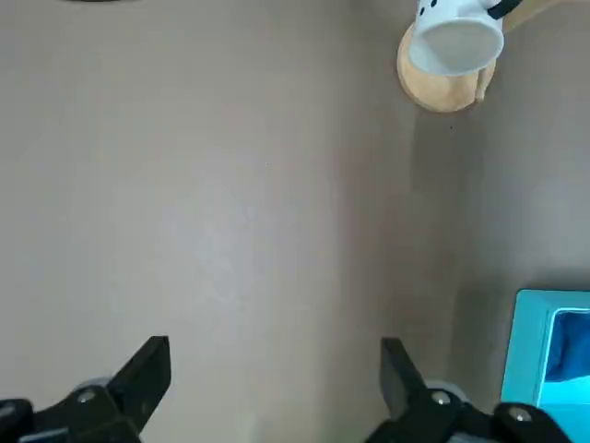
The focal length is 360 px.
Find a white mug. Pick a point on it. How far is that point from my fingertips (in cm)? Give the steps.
Where the fingertips would meet: at (277, 342), depth ≈ 15.6 cm
White mug: at (457, 39), depth ≈ 36.6 cm
Ahead = object depth − fingertip depth = 36.6 − 15.6 = 21.0 cm
Right of the fingertips ≈ 17.4 cm
Down from the fingertips ≈ -24.4 cm
Distance = √(ahead² + right² + down²) = √(21.0² + 17.4² + (-24.4)²) = 36.6 cm
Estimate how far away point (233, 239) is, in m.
0.604
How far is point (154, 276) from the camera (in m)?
0.613
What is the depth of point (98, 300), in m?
0.620
